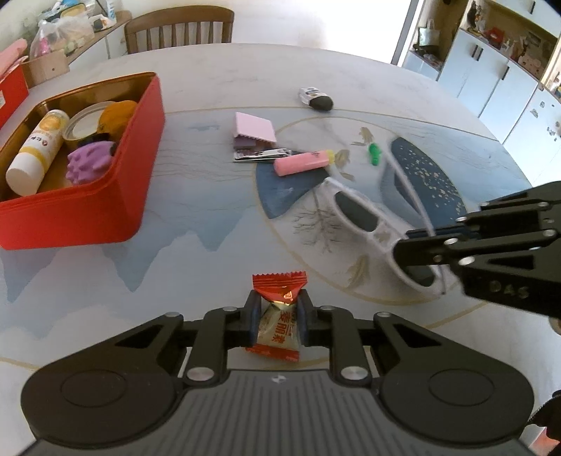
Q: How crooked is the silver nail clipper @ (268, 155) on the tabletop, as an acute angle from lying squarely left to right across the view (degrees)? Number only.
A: 4
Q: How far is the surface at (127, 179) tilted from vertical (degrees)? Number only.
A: 0
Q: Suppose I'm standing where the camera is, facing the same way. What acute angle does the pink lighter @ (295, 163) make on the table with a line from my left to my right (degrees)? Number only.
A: 23
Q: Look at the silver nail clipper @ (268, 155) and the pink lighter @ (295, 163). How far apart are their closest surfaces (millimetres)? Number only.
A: 10
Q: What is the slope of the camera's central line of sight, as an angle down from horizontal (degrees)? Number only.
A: 55
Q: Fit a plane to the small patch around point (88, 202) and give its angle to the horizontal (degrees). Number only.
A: 90
